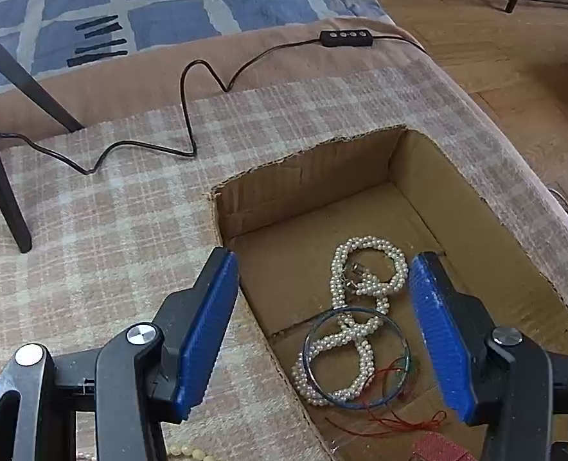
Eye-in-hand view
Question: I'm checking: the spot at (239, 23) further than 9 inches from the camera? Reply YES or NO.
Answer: YES.

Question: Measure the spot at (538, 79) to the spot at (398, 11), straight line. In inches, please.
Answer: 21.0 inches.

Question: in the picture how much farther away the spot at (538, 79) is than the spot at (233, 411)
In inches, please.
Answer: 31.5 inches.

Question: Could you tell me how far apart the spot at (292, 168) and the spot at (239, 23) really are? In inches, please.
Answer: 12.2 inches.

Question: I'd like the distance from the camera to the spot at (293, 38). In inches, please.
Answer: 17.0 inches.

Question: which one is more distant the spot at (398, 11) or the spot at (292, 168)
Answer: The spot at (398, 11).

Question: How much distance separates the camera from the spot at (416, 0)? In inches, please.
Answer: 47.3 inches.

